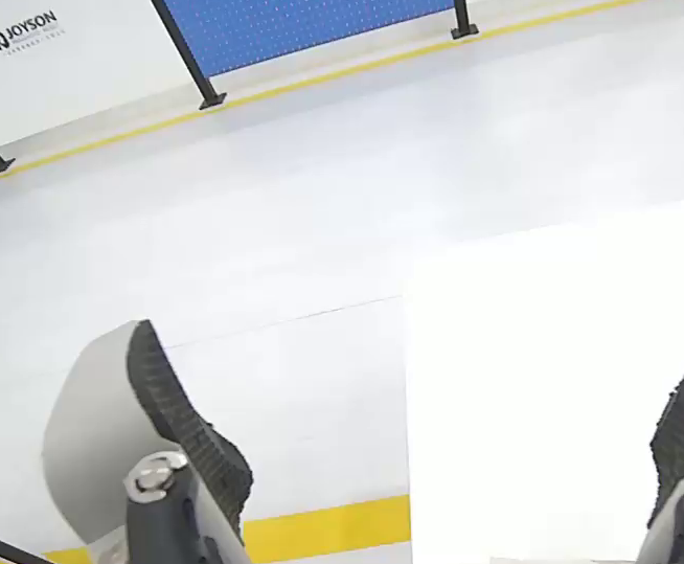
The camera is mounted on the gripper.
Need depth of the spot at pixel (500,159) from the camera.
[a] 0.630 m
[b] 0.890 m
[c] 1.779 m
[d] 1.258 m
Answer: [c]
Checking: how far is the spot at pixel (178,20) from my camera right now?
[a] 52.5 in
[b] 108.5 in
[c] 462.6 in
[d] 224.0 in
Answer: [b]
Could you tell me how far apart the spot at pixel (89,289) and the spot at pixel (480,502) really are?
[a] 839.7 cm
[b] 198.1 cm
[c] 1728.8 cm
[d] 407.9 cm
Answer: [b]
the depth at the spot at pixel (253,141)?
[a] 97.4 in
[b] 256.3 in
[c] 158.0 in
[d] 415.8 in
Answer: [a]
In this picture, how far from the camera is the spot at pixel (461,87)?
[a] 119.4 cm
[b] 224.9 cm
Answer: [b]
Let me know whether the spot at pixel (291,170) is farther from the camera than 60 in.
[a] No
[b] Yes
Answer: [b]
